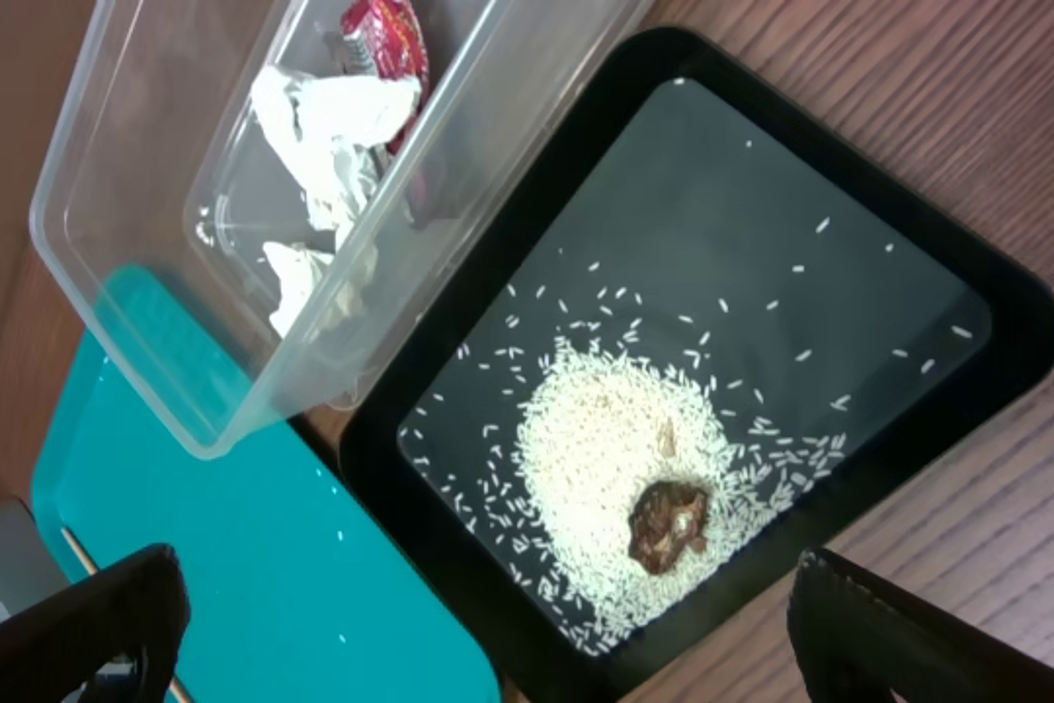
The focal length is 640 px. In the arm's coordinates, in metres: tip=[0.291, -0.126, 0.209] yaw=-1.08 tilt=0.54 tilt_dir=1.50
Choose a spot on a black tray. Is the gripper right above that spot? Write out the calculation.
Black tray: pixel (1004, 305)
Where the gripper would land: (705, 364)
Offset right in the image ≈ 0.104 m
Offset up in the image ≈ 0.031 m
Image right, in the arm's axes = (cos(yaw), sin(yaw)) = (cos(-1.08), sin(-1.08)) = (0.471, -0.882)
Image up, in the arm's axes = (-sin(yaw), cos(yaw)) = (0.882, 0.471)
Move = offset right * image right + offset up * image up = 0.104 * (0.471, -0.882) + 0.031 * (0.882, 0.471) = (0.076, -0.077) m
New position = tip + move = (0.291, -0.126) + (0.076, -0.077) = (0.367, -0.203) m
Distance to move = sqrt(0.076^2 + (-0.077)^2) = 0.108 m
Lined up (within 0.02 m)? 0.108 >= 0.02, so no
